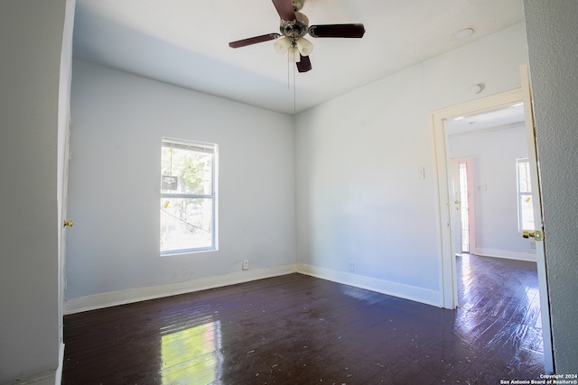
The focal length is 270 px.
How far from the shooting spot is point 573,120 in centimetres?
85

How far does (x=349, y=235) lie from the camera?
3908mm

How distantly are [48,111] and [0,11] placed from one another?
33cm

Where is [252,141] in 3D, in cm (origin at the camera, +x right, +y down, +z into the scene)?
(-58, -82, 436)

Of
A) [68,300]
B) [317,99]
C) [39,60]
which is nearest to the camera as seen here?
[39,60]

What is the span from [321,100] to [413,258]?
261 centimetres

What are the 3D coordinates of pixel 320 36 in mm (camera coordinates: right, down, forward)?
(246, -1231, 2162)

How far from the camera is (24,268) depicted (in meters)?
0.97

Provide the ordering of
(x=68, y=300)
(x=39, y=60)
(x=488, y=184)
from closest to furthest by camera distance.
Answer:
(x=39, y=60) → (x=68, y=300) → (x=488, y=184)

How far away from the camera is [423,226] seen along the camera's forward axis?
3098 millimetres

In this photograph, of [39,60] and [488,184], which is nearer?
[39,60]

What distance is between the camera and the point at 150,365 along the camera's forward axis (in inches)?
74.1

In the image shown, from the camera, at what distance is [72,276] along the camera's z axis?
2.86 metres

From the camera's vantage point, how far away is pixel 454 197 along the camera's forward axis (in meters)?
6.17

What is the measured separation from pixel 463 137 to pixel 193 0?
624cm

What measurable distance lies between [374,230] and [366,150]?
1.08 metres

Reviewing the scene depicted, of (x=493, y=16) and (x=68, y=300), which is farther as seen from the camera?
(x=68, y=300)

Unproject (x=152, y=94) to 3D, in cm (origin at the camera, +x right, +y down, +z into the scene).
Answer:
(-173, -125, 348)

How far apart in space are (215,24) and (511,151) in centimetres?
605

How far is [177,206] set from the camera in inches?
145

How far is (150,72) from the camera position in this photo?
3307 mm

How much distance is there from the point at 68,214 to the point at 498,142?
7.36 m

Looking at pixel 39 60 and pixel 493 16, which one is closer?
pixel 39 60
